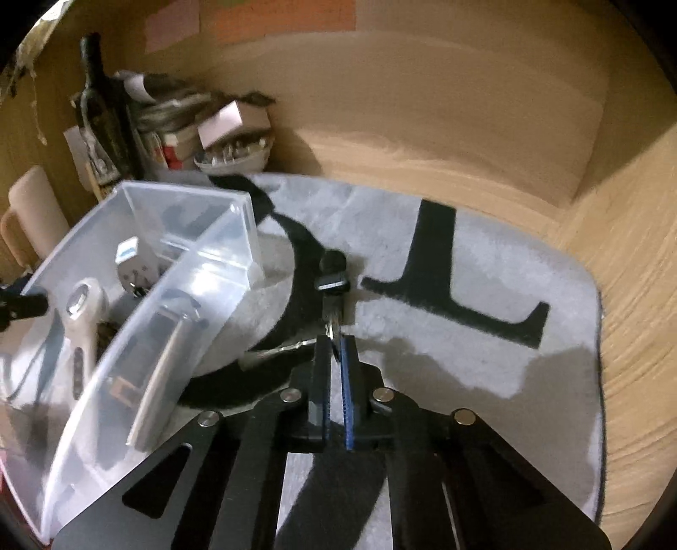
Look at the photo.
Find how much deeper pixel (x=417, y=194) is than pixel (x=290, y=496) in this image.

22.2 cm

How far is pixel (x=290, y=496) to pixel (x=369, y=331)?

12.0 cm

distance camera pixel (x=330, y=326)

17.2 cm

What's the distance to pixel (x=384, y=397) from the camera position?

7.9 cm

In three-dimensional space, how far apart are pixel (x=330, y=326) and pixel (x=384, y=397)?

9.5 cm

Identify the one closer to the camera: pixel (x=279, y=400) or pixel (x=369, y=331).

Pixel (x=279, y=400)

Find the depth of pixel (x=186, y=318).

16.5 cm

